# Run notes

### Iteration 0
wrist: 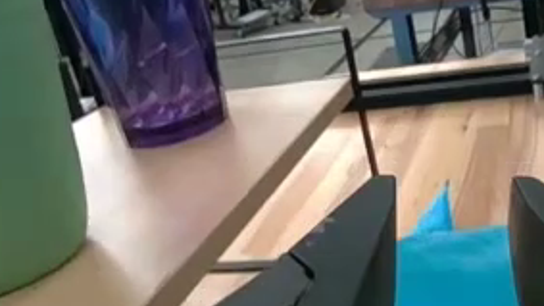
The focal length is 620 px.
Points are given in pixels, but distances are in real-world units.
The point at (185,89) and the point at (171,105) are one centimetre apart.
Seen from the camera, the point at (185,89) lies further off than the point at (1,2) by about fourteen centimetres.
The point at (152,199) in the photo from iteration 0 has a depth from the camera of thirty centimetres.
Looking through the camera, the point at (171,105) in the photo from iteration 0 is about thirty-seven centimetres away.

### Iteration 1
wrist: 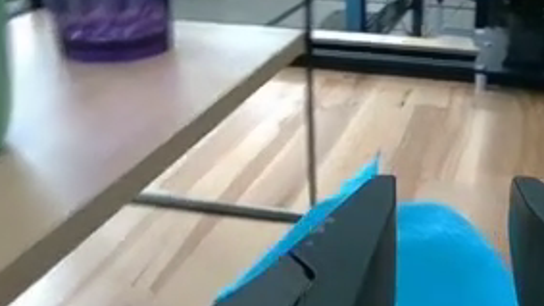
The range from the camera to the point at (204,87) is thirty-two centimetres.
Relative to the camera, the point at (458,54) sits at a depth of seventy-seven centimetres.
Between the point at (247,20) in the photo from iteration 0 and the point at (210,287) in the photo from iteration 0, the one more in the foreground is the point at (210,287) in the photo from iteration 0.
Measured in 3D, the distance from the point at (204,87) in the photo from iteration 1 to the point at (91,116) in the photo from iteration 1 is five centimetres.
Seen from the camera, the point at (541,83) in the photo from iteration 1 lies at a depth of sixty-nine centimetres.
